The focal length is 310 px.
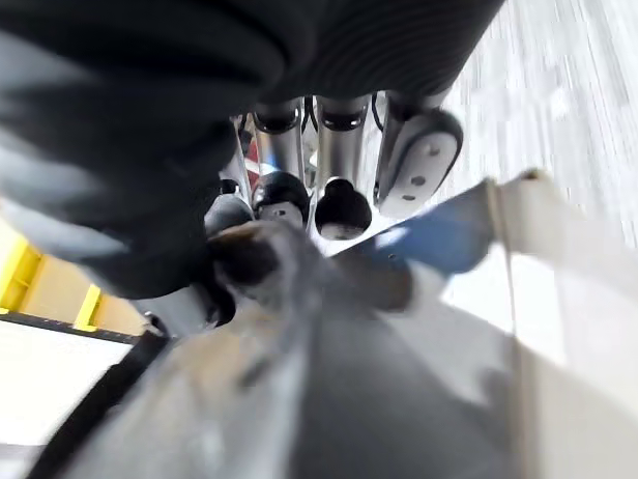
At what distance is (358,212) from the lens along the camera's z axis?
0.461 feet

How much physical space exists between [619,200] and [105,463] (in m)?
0.744

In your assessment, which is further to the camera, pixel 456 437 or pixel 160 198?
pixel 456 437

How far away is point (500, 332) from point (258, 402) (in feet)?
0.388

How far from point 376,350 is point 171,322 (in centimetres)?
7.7

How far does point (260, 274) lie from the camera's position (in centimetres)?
10.2

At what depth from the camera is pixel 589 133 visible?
61.7cm

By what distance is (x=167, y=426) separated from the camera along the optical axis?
0.319 ft

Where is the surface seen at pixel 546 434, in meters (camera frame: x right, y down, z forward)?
(0.091, 0.079, 0.123)

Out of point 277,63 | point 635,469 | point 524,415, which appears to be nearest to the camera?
point 277,63

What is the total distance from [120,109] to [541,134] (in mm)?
866

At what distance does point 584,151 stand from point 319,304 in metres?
0.735

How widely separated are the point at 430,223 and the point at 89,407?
15.4cm

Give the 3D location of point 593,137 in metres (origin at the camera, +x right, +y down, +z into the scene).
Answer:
(0.523, -0.194, 0.606)

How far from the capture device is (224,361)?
0.109 meters

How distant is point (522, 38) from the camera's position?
82.1 centimetres

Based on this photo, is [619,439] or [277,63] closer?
[277,63]

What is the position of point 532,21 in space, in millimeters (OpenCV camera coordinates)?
(539, -550, 809)

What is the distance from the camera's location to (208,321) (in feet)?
0.275

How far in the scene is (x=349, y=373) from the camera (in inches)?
4.45

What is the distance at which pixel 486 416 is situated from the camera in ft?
0.398

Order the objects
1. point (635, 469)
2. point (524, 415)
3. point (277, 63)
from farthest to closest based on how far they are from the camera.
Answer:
point (524, 415)
point (635, 469)
point (277, 63)

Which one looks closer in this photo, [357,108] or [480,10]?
[480,10]
